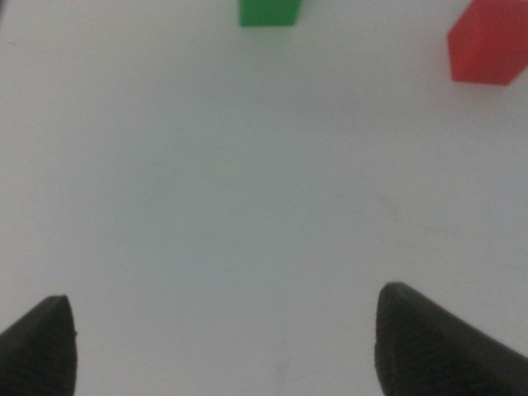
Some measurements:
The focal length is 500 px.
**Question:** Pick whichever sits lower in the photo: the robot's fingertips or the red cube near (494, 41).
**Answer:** The robot's fingertips.

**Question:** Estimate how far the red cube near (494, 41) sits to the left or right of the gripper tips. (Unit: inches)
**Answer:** 8.4 in right.

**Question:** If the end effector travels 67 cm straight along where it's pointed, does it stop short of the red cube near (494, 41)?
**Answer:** No.

